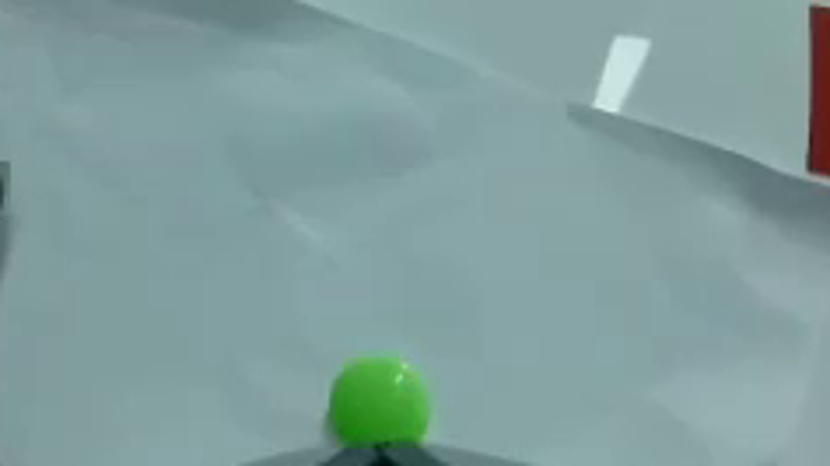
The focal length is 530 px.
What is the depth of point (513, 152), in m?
0.158
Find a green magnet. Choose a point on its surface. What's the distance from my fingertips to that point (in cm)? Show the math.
Where the fingertips would meet: pixel (343, 420), depth ≈ 10.7 cm
Green magnet: pixel (383, 401), depth ≈ 14.5 cm
Ahead = object depth - fingertip depth = 14.5 - 10.7 = 3.8 cm
Right of the fingertips ≈ 0.9 cm
Down from the fingertips ≈ 1.3 cm
Distance = √(ahead² + right² + down²) = √(3.8² + 0.9² + 1.3²) = 4.1 cm
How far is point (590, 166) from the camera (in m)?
0.151
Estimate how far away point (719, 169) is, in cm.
14.0
